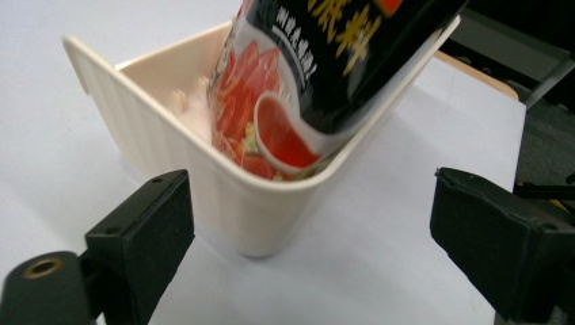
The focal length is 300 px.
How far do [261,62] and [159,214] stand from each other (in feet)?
0.286

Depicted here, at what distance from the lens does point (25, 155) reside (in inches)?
7.20

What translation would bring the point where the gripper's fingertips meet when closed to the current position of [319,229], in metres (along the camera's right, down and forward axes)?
(0.013, 0.038, 0.084)

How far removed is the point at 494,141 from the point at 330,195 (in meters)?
0.206

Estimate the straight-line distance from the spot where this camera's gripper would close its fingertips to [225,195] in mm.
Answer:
34

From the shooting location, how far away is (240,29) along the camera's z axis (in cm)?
15.1

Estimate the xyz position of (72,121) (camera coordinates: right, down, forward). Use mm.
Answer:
(-151, -29, 206)

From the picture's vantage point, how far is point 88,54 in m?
0.115

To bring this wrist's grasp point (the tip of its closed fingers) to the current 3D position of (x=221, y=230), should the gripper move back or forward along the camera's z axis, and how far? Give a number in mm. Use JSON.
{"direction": "forward", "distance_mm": 42}

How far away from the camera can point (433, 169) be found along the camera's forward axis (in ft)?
0.839

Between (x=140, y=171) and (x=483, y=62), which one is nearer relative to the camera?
(x=140, y=171)

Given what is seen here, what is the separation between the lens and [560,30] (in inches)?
53.55

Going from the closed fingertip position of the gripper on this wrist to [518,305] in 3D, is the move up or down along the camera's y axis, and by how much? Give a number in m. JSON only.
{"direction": "down", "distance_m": 0.025}

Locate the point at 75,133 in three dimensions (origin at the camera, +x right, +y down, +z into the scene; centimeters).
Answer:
(-14.5, -2.0, 20.0)

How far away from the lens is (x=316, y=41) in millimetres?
103

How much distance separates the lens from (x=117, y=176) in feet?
0.614

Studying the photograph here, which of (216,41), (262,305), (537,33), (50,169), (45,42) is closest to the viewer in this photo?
(262,305)

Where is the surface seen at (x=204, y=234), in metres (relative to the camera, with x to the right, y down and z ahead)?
(-0.050, 0.044, 0.177)

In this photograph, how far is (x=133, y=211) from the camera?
0.068 m

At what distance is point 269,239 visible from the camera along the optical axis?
14.0cm

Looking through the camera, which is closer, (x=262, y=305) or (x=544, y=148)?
(x=262, y=305)

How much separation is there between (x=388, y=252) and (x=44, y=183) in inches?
8.64

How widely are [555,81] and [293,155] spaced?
5.973ft

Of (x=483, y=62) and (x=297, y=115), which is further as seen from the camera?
(x=483, y=62)

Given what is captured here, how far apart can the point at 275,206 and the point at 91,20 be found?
0.954 feet

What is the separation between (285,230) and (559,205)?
1.653 metres

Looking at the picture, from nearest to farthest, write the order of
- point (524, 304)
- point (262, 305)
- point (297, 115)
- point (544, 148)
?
point (524, 304) → point (297, 115) → point (262, 305) → point (544, 148)
